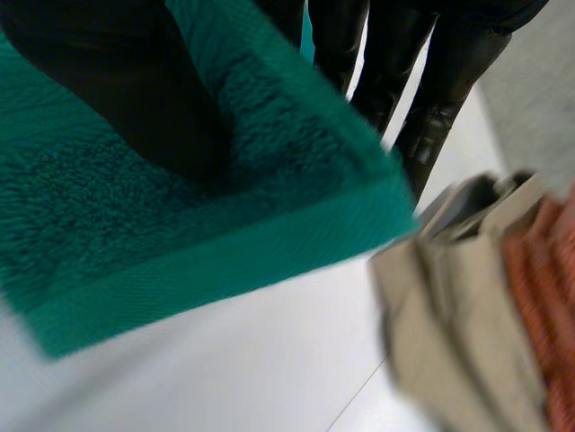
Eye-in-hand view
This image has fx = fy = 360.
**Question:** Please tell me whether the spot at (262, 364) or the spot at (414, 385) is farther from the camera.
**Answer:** the spot at (414, 385)

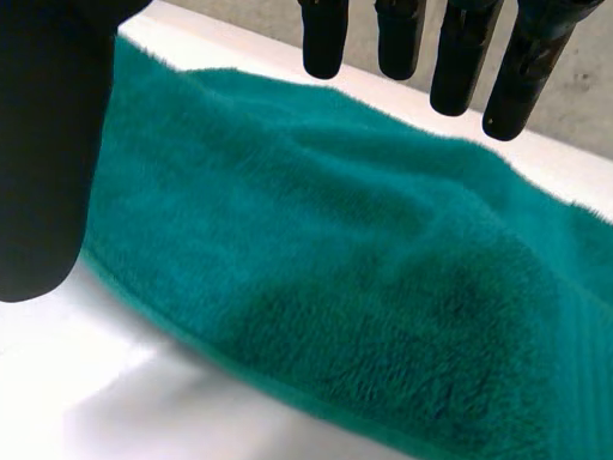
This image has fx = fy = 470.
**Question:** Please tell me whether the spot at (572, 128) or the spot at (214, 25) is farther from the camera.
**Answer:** the spot at (214, 25)

